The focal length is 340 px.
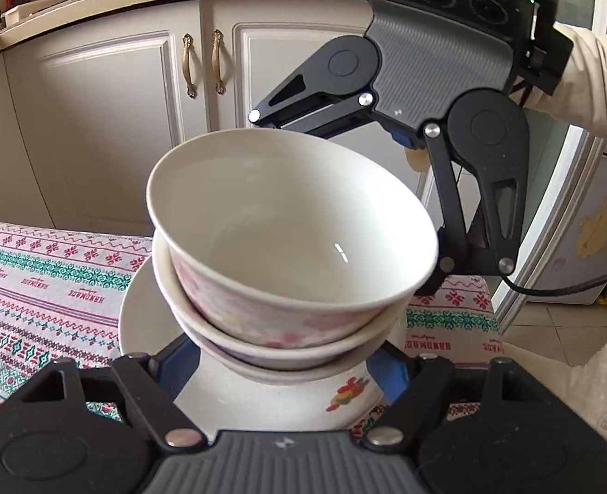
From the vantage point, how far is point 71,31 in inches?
21.48

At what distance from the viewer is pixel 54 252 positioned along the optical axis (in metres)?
0.29

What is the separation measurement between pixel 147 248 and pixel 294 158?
20.9 cm

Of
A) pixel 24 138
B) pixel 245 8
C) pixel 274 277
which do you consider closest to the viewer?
pixel 274 277

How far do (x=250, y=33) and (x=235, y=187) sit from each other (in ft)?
1.92

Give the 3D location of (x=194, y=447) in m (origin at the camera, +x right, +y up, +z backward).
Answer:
(-0.021, -0.039, -0.056)

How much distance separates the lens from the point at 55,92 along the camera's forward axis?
654mm

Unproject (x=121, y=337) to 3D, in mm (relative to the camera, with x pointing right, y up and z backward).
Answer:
(-108, -53, -178)

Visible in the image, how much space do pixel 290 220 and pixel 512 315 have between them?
0.71 metres

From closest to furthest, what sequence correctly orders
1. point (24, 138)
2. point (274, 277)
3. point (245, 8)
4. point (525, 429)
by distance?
point (525, 429) → point (274, 277) → point (245, 8) → point (24, 138)

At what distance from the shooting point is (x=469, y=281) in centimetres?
29.0

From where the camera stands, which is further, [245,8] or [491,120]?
[245,8]

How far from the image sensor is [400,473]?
0.05 meters

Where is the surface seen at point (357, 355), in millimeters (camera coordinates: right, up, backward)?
(19, -37, -112)

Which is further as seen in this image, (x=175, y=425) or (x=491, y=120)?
(x=491, y=120)

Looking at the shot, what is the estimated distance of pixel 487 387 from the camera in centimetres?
8.1

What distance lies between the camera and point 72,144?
75.9cm

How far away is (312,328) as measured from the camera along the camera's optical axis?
0.09 meters

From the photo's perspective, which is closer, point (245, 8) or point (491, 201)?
point (491, 201)

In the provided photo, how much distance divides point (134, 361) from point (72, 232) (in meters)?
0.30

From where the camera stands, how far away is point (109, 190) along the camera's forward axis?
854 mm

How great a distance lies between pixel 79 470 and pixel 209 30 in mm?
729

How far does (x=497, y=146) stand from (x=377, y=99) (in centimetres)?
6.3
